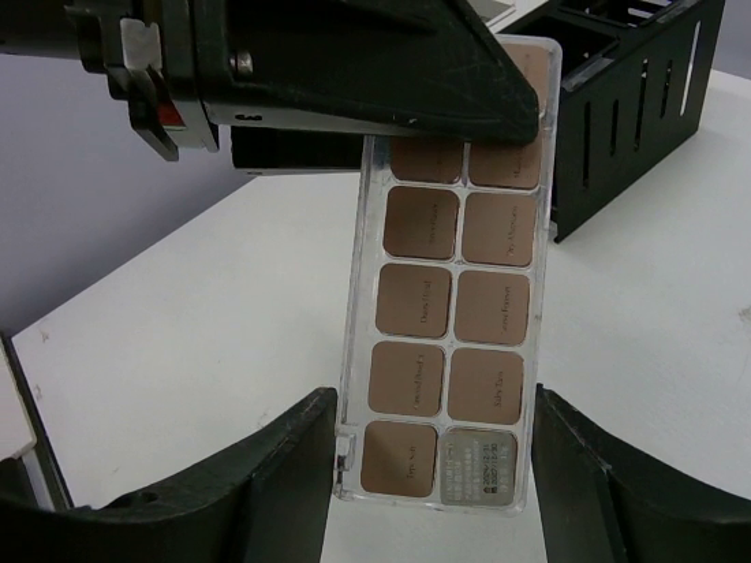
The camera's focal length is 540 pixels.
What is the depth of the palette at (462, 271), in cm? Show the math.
True span: about 5.0 cm
Edge pixels: (353, 262), (543, 278)
Apparent span = sqrt((543 - 353)^2 + (278 - 262)^2) = 191 px
Depth = focal length * true span / apparent span = 540 * 5.0 / 191 = 14.1 cm
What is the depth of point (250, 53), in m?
0.108
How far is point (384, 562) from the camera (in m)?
0.321
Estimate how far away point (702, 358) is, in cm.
35.8
